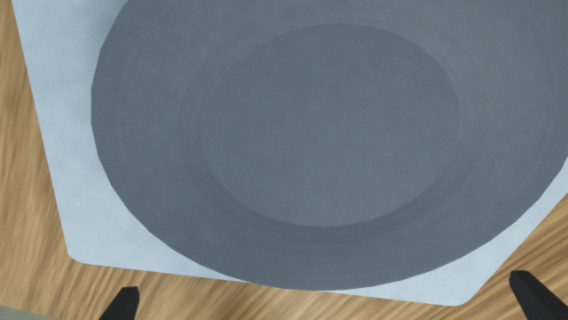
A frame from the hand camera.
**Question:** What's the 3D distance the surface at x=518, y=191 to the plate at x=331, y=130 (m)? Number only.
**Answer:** 0.099

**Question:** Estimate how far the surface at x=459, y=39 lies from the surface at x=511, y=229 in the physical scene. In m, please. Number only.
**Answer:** 0.142

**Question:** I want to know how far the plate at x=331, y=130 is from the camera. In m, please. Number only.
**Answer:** 0.200

